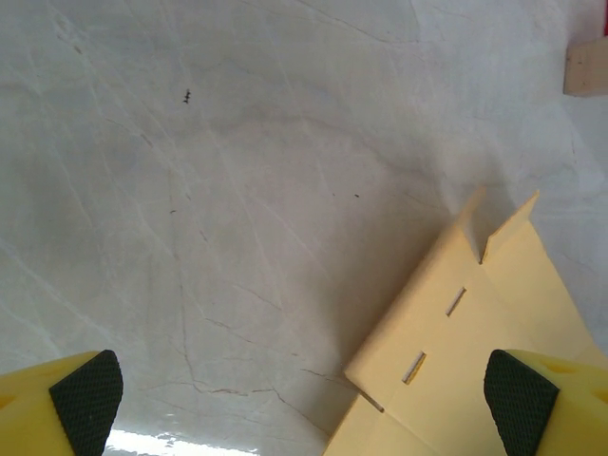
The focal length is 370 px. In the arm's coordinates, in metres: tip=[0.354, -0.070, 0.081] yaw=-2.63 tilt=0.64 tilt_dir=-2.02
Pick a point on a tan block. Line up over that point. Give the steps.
Tan block: pixel (584, 69)
Going straight down, the gripper lands at: (217, 305)
Offset right in the picture ~ 0.234 m
Offset up in the picture ~ 0.118 m
Picture right, in the arm's axes = (cos(yaw), sin(yaw)) = (cos(-2.63), sin(-2.63)) = (-0.872, -0.490)
Picture up, in the arm's axes = (-sin(yaw), cos(yaw)) = (0.490, -0.872)
Move = offset right * picture right + offset up * picture up = 0.234 * (-0.872, -0.490) + 0.118 * (0.490, -0.872) = (-0.146, -0.218) m
Target = tip + move = (0.354, -0.070) + (-0.146, -0.218) = (0.208, -0.288) m
Distance to move = sqrt((-0.146)**2 + (-0.218)**2) = 0.262 m
Already lined up (within 0.02 m)? 0.262 >= 0.02, so no
